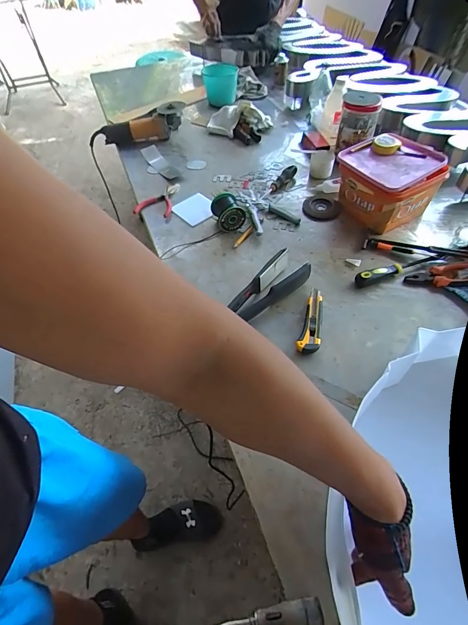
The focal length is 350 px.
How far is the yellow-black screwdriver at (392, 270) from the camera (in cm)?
78.2
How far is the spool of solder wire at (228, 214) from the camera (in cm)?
89.1
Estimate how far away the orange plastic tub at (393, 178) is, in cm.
89.0
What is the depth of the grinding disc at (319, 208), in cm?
93.6
